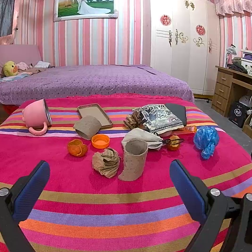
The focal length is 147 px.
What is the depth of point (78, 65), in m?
2.90
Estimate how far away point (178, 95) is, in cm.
112.2
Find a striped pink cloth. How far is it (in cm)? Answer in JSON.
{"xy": [85, 197], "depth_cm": 19.6}
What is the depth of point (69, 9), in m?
2.34
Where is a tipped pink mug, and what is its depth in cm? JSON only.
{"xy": [36, 117], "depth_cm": 35.4}
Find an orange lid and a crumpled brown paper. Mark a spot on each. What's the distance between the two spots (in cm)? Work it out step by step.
Orange lid: pixel (100, 140), depth ≈ 33.5 cm
Crumpled brown paper: pixel (106, 162), depth ≈ 22.9 cm
Difference across the image ≈ 2.6 cm
Depth difference = 33.5 - 22.9 = 10.6 cm
Distance = √(difference across the image² + depth difference²) = √(2.6² + 10.6²) = 10.9 cm
